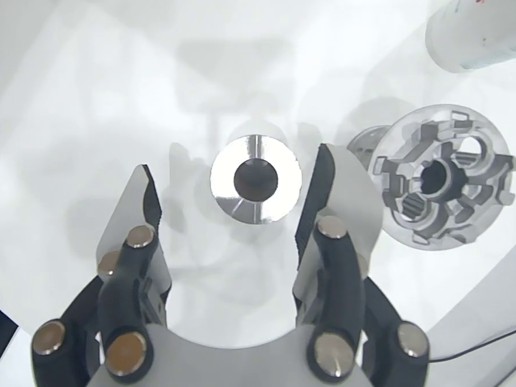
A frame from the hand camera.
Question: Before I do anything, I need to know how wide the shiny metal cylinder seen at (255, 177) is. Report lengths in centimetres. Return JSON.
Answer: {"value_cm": 3.9}

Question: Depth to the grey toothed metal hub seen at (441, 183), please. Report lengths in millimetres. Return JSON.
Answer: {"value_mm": 114}

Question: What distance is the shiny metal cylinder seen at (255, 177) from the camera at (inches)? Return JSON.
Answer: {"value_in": 4.8}

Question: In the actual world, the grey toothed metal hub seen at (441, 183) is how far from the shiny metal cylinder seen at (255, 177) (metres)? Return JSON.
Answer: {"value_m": 0.078}

